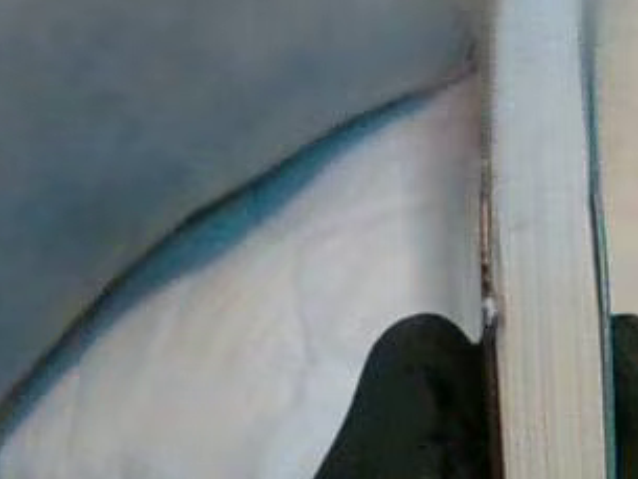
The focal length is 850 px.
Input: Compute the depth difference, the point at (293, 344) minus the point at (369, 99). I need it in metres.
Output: -0.129
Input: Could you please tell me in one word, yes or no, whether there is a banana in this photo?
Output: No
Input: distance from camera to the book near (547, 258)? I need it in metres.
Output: 0.070
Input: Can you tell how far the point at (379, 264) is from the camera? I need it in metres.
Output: 0.385
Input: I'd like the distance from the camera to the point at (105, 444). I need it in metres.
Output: 0.371
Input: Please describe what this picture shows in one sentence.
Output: A blurry close-up shows a book seen from its page edges between two dark gripper fingers, with a pale, cloth-like surface and a large grey-blue area with a curved edge to the left.
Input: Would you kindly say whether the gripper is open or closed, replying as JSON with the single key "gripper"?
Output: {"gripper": "closed"}
